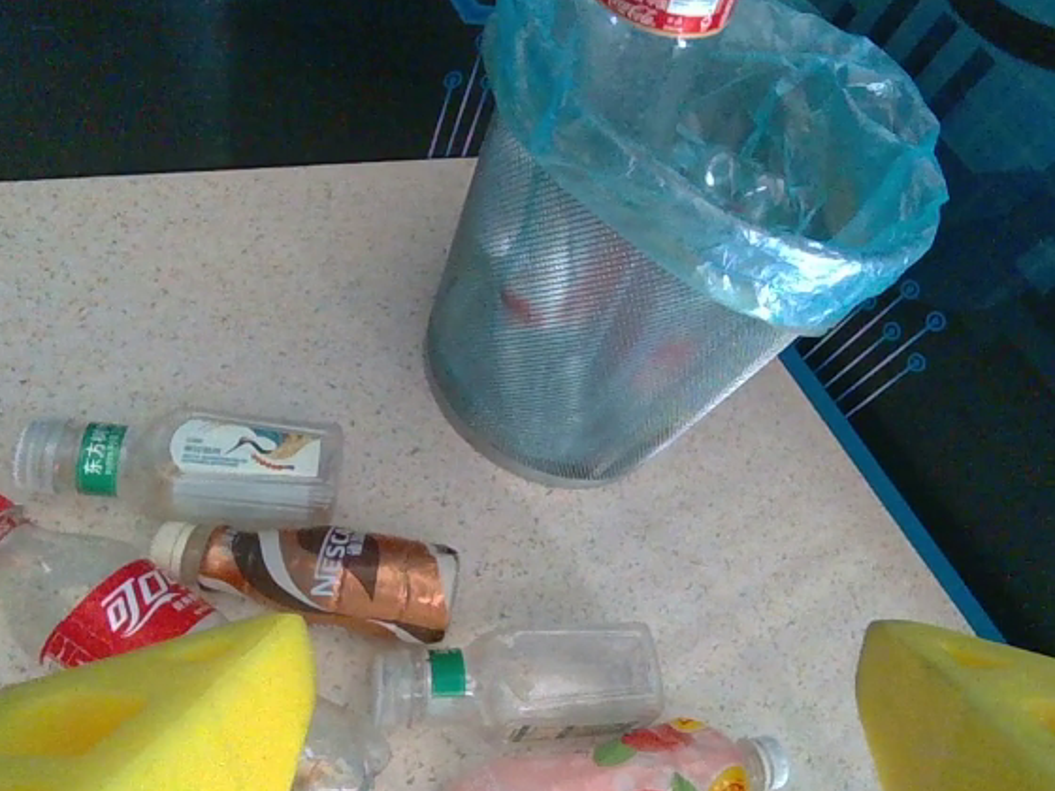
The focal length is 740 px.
Query: How wide does the hand have to open to take the white label @ (247, 449)?
Result: 2.7 cm
Query: What is the Euclidean distance between the bin @ (590, 343) and the white label @ (247, 449)?
Result: 19.9 cm
